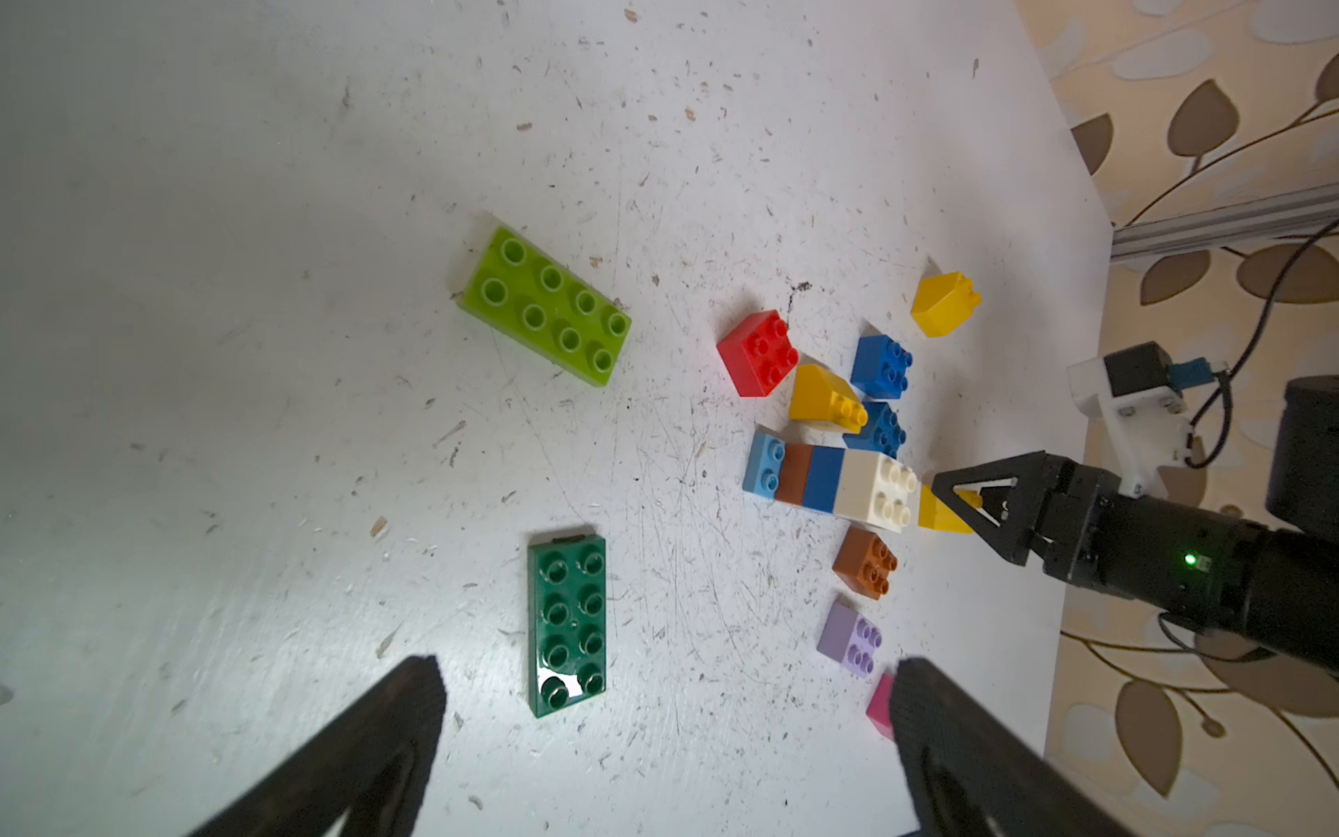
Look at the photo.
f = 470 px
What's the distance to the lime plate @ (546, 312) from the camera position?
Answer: Depth: 0.181 m.
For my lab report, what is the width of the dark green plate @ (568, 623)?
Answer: 0.033 m, roughly.
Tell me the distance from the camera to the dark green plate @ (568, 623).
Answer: It's about 0.192 m away.
